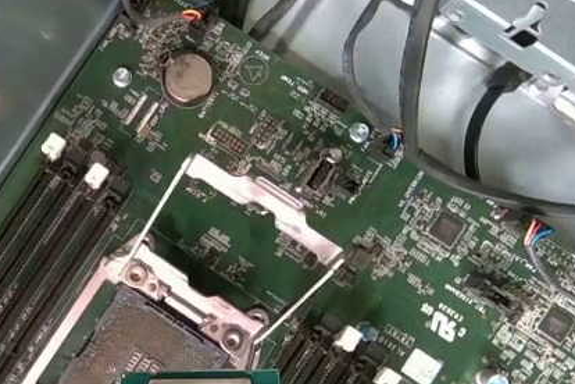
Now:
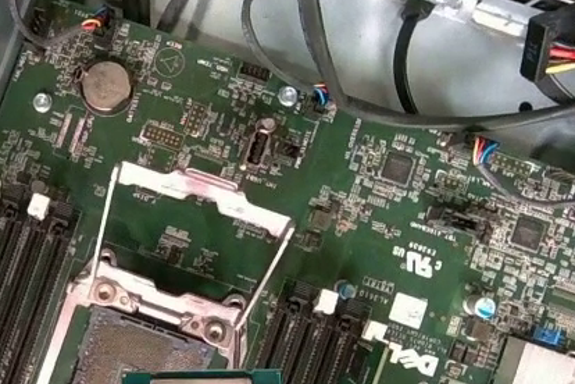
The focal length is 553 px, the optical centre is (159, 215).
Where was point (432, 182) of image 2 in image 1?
[476, 251]
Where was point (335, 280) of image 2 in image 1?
[359, 320]
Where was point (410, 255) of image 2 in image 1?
[437, 315]
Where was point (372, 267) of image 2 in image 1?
[398, 317]
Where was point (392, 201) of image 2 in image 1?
[433, 259]
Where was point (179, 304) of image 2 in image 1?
[205, 304]
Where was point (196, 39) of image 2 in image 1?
[283, 55]
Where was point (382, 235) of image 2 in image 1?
[415, 290]
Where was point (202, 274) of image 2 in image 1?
[232, 282]
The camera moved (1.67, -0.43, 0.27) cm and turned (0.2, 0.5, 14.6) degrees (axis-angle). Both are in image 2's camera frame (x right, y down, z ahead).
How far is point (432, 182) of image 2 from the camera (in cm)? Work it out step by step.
In image 1: (476, 251)
Lens distortion: small
Without the rotation = (476, 251) rotated by (-0.2, -0.5, -14.6) degrees = (469, 173)
Disparity in x = 469 − 432 = 37 px
Pixels from centre = 469 − 159 = 310 px
Depth = (focal length × move right − pixels from centre × move ahead) ÷ disparity = (553 × 1.67 − 310 × 0.27) ÷ 37 = (923.51 − 83.7) ÷ 37 = 839.81 ÷ 37 = 22.7 cm
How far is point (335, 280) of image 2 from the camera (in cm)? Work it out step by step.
In image 1: (359, 320)
Lens distortion: small
Without the rotation = (359, 320) rotated by (-0.2, -0.5, -14.6) degrees = (374, 269)
Disparity in x = 374 − 335 = 39 px
Pixels from centre = 374 − 159 = 215 px
Depth = (focal length × move right − pixels from centre × move ahead) ÷ disparity = (553 × 1.67 − 215 × 0.27) ÷ 39 = (923.51 − 58.05) ÷ 39 = 865.46 ÷ 39 = 22.2 cm
